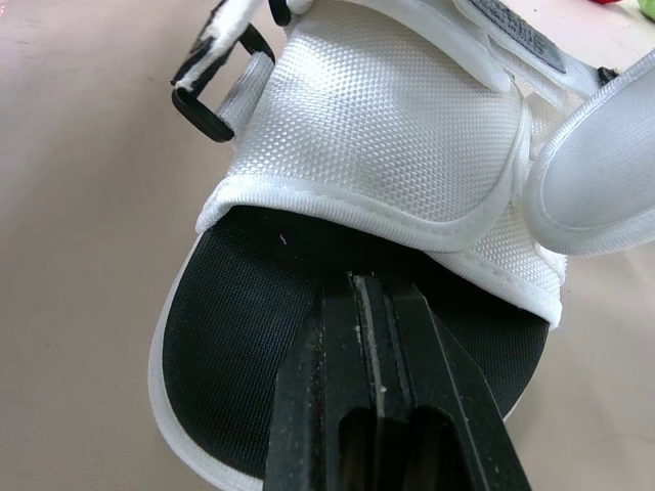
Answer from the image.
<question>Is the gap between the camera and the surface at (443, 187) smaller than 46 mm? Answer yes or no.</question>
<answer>no</answer>
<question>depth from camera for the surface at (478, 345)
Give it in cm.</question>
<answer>~10.3 cm</answer>
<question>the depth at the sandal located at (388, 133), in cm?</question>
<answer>~9.6 cm</answer>
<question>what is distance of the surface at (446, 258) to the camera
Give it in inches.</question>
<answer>~3.8 in</answer>
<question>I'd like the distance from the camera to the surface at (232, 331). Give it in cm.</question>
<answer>~9.1 cm</answer>
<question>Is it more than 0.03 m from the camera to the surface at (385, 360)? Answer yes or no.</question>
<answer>yes</answer>
